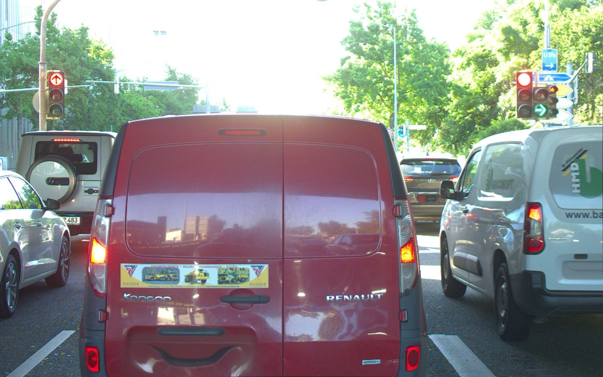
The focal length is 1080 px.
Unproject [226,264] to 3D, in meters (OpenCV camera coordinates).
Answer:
(-0.34, 0.37, 5.05)

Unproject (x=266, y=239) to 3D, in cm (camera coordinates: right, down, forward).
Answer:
(-16, 26, 511)

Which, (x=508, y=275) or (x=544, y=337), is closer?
(x=544, y=337)

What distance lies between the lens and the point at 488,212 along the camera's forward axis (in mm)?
10082

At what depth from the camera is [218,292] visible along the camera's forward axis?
5083mm

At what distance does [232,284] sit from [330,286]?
0.47m

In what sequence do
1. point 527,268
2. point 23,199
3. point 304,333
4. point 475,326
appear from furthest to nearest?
point 23,199 → point 475,326 → point 527,268 → point 304,333

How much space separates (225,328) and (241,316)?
104 mm

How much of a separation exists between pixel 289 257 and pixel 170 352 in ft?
2.34

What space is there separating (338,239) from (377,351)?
558 millimetres

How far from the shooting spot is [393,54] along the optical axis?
7099 centimetres

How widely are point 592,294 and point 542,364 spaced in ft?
2.17

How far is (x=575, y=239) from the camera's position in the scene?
26.8ft

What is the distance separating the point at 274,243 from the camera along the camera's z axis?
16.7 feet

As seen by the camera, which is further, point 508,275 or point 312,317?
point 508,275

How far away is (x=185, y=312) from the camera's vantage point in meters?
5.06

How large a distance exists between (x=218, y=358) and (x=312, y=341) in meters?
0.45

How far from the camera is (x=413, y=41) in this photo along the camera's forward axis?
71.7 metres

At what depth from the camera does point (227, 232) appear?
5.09m

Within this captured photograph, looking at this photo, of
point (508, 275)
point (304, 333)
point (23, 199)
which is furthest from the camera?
point (23, 199)

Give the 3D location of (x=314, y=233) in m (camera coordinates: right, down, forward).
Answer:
(0.07, 0.23, 5.05)

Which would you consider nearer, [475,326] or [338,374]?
[338,374]

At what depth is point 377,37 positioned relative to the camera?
72727mm
